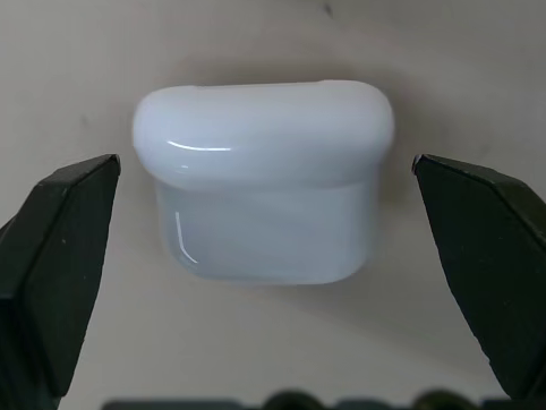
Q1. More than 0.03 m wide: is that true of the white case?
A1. yes

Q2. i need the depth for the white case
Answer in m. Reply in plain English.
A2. The white case appears at a camera distance of 0.087 m.

